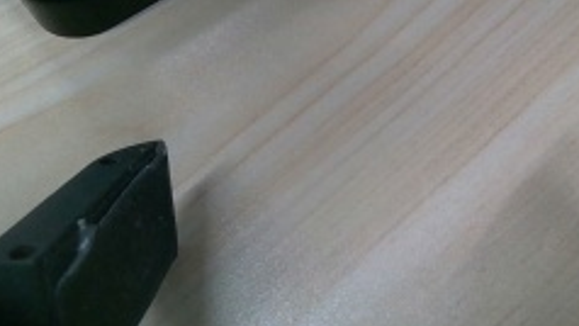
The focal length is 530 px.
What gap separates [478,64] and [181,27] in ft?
0.230

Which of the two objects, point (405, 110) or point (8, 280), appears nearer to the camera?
point (8, 280)

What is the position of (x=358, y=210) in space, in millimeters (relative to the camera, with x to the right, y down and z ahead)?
(14, 9, 105)

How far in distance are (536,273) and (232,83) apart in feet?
0.244

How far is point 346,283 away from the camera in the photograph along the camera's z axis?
9.9cm

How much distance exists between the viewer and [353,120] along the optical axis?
0.113 metres

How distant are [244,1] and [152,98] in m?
0.033

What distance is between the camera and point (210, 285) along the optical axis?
0.332 feet

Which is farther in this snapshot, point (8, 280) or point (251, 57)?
point (251, 57)

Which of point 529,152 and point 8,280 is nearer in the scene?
point 8,280

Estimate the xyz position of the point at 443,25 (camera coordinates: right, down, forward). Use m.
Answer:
(0.037, -0.033, 0.121)

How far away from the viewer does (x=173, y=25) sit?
5.00 inches

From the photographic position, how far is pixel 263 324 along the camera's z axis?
0.097 metres

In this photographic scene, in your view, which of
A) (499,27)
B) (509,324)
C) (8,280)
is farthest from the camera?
(499,27)

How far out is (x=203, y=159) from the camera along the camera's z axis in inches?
4.40

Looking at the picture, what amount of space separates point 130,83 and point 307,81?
40mm

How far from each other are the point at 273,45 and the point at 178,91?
0.024 m

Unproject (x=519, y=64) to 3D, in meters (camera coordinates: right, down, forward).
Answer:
(0.053, -0.023, 0.115)

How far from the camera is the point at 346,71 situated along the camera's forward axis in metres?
0.118

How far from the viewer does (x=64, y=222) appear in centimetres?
6.8

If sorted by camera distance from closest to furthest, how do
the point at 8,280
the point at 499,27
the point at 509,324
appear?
the point at 8,280
the point at 509,324
the point at 499,27

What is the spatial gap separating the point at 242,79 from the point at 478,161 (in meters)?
0.055

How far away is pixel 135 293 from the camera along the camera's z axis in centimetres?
8.0
